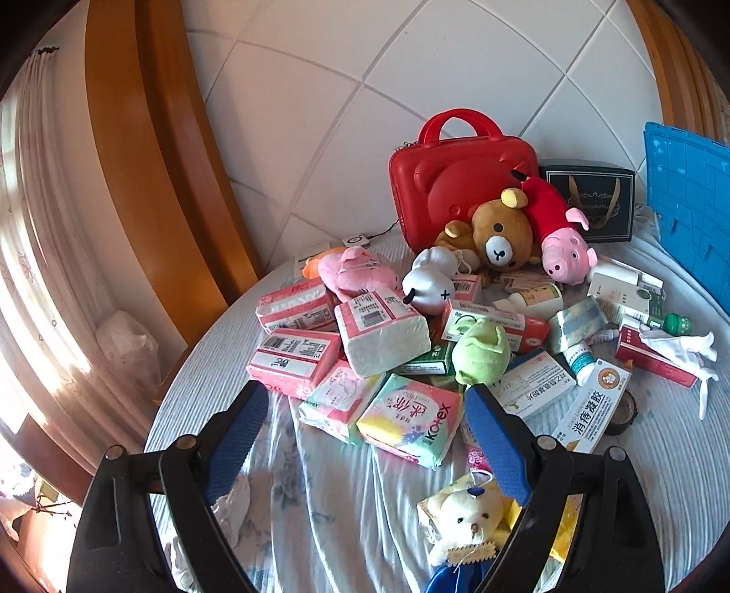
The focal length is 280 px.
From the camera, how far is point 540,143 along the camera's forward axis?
56.2cm

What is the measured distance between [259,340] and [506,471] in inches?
19.09

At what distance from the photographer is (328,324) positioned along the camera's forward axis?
43.4 centimetres

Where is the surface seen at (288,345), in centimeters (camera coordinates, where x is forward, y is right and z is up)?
(36.5, -10.0, -4.9)

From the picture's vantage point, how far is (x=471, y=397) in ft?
0.345

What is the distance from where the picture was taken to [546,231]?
1.225ft

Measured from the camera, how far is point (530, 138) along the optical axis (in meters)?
0.562

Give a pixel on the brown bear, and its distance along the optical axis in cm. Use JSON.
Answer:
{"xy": [500, 237], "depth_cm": 38.0}

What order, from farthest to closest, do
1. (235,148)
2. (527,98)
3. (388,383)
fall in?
(235,148), (527,98), (388,383)

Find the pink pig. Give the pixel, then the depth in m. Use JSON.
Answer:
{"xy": [568, 253], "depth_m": 0.336}

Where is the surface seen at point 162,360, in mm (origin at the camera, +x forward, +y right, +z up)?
(1089, -972, -247)

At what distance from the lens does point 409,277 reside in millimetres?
337

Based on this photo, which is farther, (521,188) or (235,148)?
(235,148)

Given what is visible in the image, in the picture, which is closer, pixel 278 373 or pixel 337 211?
pixel 278 373

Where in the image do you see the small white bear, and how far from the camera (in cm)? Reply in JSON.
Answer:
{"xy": [466, 520], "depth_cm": 14.6}

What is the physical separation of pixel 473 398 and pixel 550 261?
35.4cm

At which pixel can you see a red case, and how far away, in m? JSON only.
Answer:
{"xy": [456, 183], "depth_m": 0.434}

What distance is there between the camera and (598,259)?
0.358 m

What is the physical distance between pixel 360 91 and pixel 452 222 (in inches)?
18.40

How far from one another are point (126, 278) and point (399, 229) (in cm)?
121.1

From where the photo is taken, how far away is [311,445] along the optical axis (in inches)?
11.04

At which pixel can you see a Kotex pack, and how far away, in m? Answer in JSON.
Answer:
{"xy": [407, 422], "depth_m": 0.237}
